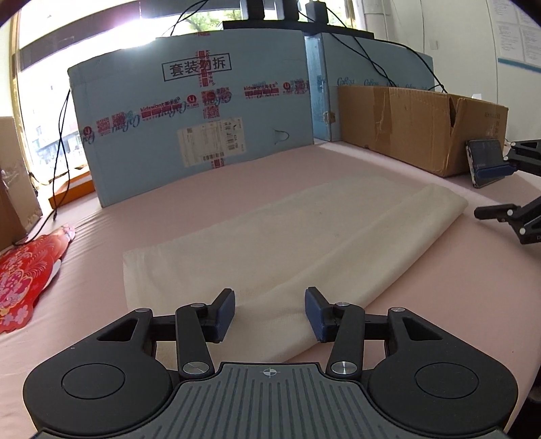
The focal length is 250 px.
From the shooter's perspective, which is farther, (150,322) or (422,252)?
(422,252)

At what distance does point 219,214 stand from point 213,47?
12.92 inches

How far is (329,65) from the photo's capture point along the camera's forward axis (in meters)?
0.48

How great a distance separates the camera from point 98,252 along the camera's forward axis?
25.9 cm

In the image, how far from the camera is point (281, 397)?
4.9cm

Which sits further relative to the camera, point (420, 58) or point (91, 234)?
point (420, 58)

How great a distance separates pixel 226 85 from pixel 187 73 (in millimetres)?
77

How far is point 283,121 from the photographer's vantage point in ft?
1.63

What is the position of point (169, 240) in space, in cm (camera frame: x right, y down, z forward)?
(-11.2, 0.8, 26.3)

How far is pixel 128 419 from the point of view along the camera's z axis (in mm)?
36

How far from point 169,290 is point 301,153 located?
0.41m

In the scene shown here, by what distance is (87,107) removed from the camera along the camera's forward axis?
30.5 centimetres

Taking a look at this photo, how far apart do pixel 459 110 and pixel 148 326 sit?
1.384 ft

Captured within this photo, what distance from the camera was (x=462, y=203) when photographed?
0.22m

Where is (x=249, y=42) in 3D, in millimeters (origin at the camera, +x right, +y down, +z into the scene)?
(-42, -371, 386)

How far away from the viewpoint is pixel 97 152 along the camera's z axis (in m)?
0.35

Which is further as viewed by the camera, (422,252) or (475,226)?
(475,226)

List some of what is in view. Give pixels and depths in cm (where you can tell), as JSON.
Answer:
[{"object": "pink mat", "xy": [422, 297], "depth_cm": 15.4}, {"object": "dark phone", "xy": [487, 162]}, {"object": "brown box", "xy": [416, 125], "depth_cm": 34.5}, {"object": "red printed cloth", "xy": [23, 283]}, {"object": "cream bag", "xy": [287, 243], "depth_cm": 23.0}, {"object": "blue box", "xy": [196, 125], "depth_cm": 42.1}]
